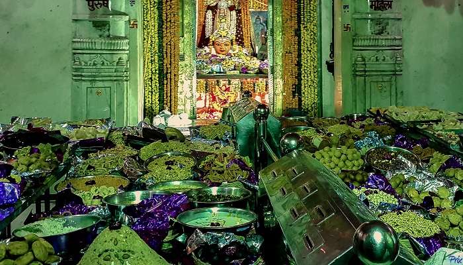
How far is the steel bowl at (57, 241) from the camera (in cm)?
184.5
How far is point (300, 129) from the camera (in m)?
4.48
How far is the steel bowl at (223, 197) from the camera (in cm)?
226.2
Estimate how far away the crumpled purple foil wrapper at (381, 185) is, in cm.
259.6
